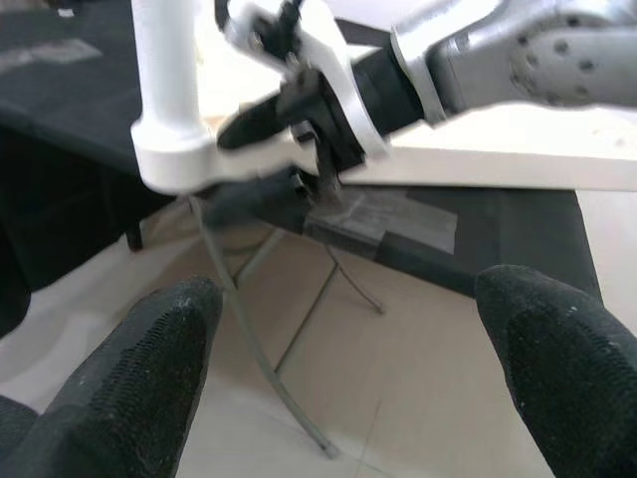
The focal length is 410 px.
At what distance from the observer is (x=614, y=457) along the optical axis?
6.0 cm

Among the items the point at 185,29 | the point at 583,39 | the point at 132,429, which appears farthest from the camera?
the point at 185,29

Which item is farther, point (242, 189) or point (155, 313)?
point (242, 189)

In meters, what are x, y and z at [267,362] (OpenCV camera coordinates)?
(-0.122, 0.277, 0.892)

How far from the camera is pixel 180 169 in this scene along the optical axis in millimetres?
285

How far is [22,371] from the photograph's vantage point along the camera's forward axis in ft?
2.709

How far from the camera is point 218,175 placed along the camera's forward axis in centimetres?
30.9

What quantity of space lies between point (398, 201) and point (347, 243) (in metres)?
0.074

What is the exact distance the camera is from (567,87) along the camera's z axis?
185 millimetres

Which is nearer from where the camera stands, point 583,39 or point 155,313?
point 155,313

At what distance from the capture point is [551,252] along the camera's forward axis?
1.056 ft

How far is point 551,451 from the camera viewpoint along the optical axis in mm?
71

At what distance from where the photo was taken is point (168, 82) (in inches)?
9.65

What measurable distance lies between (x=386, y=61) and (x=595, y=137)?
0.924 ft

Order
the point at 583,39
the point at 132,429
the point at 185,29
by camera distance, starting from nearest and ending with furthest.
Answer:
the point at 132,429 → the point at 583,39 → the point at 185,29

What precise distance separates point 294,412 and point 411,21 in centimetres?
77.7

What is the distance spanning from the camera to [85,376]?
0.063 meters

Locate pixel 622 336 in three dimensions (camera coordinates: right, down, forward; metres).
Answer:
(0.049, 0.016, 0.065)

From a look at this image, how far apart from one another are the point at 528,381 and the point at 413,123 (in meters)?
0.185

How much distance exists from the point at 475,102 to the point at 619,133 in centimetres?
27.4

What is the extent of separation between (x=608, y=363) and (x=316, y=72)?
189mm

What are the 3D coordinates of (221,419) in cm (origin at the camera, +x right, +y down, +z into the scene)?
(-20.8, 37.4, 82.4)

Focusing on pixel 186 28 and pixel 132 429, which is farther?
pixel 186 28
